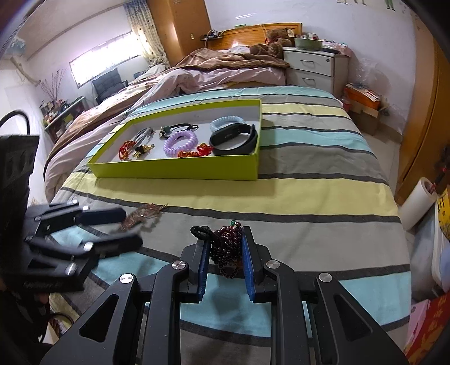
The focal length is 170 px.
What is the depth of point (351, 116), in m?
1.000
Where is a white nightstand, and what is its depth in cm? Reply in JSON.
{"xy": [313, 69], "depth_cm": 84.5}
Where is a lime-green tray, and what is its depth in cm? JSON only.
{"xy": [155, 165], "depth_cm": 18.9}
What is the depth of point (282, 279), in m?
0.068
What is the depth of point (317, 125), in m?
0.229
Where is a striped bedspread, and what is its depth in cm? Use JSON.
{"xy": [321, 205], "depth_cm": 14.2}
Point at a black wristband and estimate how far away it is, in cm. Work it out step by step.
Position in the image: (232, 131)
Endpoints: (209, 139), (257, 138)
Apparent span = sqrt((257 - 209)**2 + (139 - 138)**2) = 48 px
Real span ~ 6.1 cm
Distance from the camera = focal length * real span / apparent span = 170 * 6.1 / 48 = 21.6 cm
